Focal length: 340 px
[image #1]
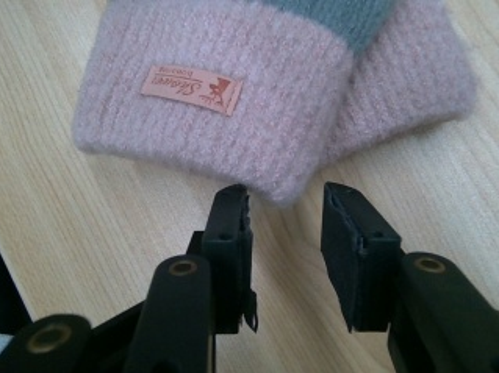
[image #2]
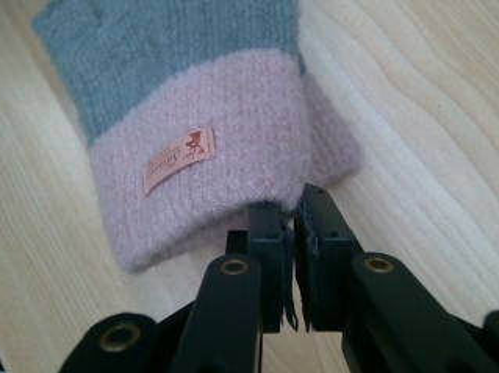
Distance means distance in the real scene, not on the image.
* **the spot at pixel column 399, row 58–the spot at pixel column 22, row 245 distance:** 205 millimeters.
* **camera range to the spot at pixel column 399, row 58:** 167 millimeters.
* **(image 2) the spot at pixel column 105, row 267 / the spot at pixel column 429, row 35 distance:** 195 millimeters.
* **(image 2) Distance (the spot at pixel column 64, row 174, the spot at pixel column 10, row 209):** 32 millimeters.
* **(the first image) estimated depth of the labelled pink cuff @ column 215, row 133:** 95 millimeters.
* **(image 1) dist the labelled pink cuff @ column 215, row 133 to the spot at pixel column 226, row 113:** 6 millimeters.
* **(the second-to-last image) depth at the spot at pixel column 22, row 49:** 140 millimeters.
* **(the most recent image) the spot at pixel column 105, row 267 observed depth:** 160 millimeters.
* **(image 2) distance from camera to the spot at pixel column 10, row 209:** 167 millimeters.
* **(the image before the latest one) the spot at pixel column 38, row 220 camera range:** 136 millimeters.
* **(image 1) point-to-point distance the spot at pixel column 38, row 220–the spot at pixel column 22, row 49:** 71 millimeters.
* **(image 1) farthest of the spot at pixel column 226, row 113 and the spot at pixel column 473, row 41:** The spot at pixel column 473, row 41.
